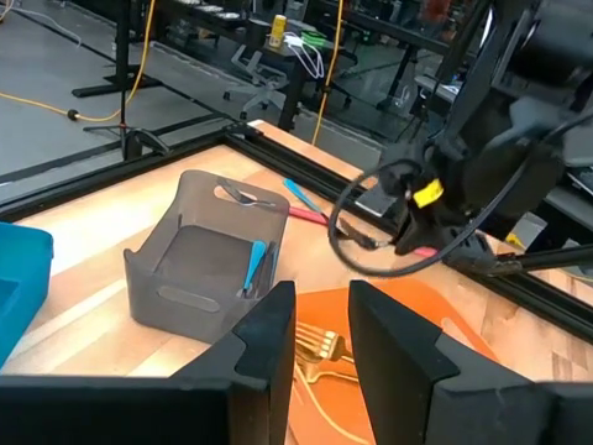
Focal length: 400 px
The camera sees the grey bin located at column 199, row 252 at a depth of 49.4cm.
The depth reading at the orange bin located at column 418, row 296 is 44.3cm.
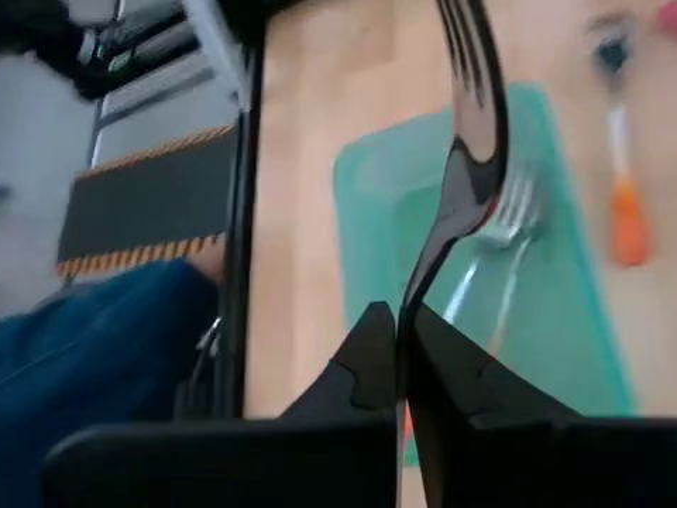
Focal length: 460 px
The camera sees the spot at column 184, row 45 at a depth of 52.7cm.
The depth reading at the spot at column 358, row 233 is 34.6cm.
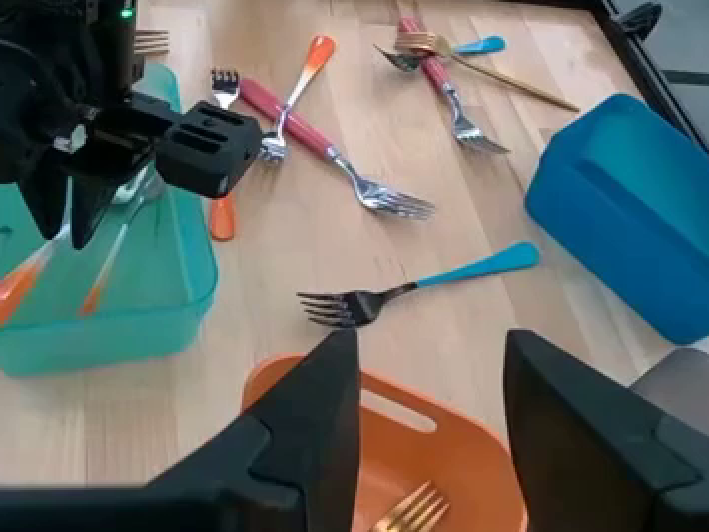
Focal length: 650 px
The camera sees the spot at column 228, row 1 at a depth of 58.3cm.
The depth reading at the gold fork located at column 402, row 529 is 34.9cm.
